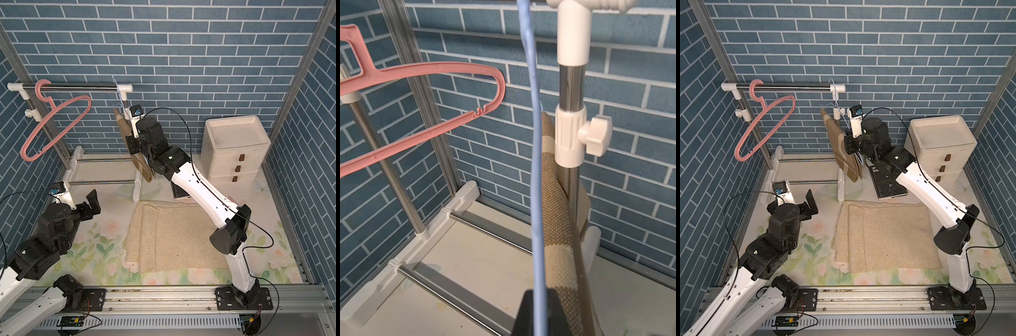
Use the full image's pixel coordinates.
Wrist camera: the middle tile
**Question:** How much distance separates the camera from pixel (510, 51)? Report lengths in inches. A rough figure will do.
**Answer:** 17 inches

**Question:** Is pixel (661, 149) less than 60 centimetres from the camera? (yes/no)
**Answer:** yes

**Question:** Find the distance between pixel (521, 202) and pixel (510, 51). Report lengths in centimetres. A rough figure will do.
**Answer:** 38 centimetres

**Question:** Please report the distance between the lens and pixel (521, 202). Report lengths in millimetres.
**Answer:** 667 millimetres

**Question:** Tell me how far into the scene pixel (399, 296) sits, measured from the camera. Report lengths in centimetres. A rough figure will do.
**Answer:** 55 centimetres

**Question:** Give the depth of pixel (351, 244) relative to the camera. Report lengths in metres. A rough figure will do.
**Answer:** 0.59 metres

